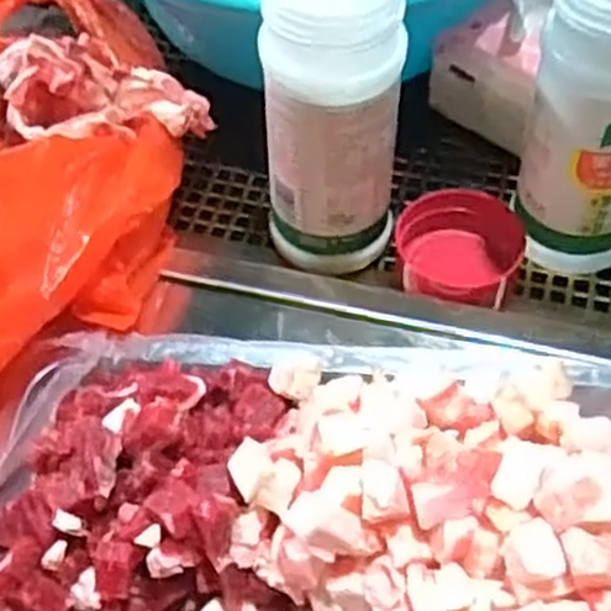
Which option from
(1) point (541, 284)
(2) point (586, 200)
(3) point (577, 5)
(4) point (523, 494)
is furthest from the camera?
(1) point (541, 284)

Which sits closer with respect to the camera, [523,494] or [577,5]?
[523,494]

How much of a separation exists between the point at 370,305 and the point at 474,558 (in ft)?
0.52

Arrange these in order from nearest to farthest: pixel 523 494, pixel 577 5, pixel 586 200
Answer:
pixel 523 494 < pixel 577 5 < pixel 586 200

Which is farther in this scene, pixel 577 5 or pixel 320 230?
pixel 320 230

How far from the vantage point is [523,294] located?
0.47 m

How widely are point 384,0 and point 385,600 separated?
9.28 inches

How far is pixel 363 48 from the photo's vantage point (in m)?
0.38

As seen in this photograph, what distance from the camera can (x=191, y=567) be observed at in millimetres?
342

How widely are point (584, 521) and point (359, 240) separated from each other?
198 mm

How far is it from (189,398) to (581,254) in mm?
226

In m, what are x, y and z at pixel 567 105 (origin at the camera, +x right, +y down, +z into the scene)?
(0.116, -0.089, 0.399)

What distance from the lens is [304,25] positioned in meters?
0.37

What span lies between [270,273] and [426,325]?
0.274ft

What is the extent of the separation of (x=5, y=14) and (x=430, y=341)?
0.35 meters

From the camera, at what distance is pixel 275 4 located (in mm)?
374

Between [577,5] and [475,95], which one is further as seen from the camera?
[475,95]

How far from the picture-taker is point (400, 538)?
0.32m

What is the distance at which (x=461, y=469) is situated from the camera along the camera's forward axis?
1.086ft

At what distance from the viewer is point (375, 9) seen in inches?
14.54

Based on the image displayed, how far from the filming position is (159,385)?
0.38 metres

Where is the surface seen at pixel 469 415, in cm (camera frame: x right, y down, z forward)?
(6.8, 4.6, 37.2)

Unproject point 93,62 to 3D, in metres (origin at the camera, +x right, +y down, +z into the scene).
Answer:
(-0.111, -0.127, 0.468)
